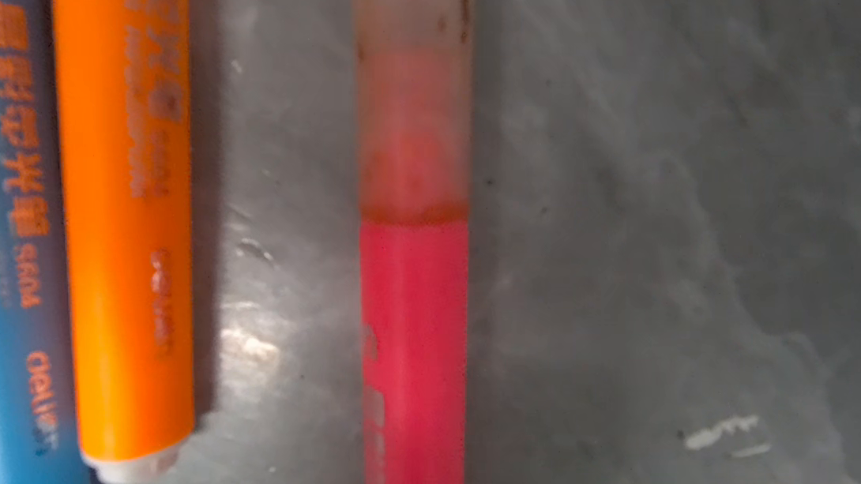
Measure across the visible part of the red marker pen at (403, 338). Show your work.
Real size ~ 1.4 cm
Opposite edges: (363, 338), (465, 338)
Size in pixels = 465 - 363 = 102 px
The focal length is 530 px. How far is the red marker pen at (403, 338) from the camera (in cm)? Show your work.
Distance from the camera = focal length * real size / size in pixels = 530 * 1.4 / 102 = 7.3 cm
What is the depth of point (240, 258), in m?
0.08
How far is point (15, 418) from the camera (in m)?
0.07
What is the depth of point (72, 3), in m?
0.06
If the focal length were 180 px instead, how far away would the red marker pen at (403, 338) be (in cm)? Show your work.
Distance from the camera = focal length * real size / size in pixels = 180 * 1.4 / 102 = 2.5 cm
